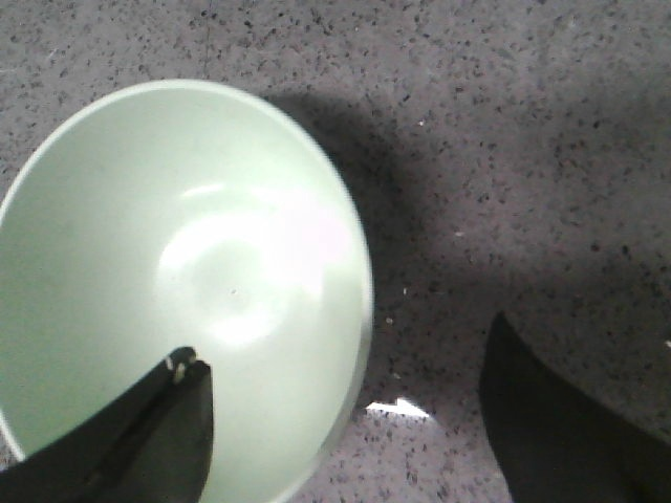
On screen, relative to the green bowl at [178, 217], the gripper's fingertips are lower.
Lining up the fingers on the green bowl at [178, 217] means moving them 64 millimetres left and 7 millimetres up.
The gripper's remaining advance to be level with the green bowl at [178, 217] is 100 millimetres.
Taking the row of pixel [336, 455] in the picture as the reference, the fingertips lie above it.
